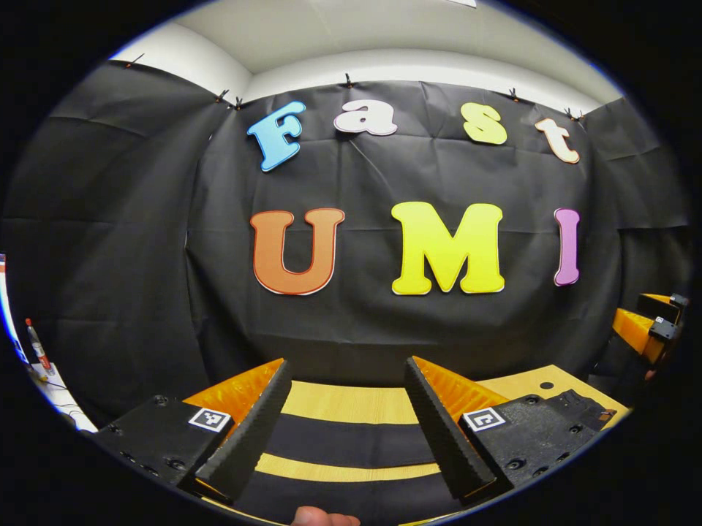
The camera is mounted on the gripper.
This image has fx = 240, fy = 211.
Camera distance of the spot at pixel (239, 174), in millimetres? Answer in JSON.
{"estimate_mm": 712}
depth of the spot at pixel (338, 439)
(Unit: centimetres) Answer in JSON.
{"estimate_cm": 33.4}
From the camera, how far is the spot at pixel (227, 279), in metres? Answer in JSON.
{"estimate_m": 0.692}
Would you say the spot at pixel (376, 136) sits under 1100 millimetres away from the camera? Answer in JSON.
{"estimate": true}
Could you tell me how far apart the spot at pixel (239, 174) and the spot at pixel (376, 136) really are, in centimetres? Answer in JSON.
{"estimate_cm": 49.2}
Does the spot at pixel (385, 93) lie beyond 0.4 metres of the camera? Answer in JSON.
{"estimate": true}
